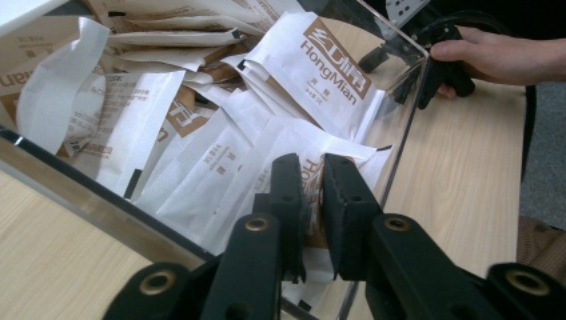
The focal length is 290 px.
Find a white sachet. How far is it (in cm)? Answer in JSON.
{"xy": [301, 56], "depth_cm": 13.0}
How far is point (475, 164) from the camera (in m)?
0.337
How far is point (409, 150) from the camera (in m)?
0.353
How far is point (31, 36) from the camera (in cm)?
8.3
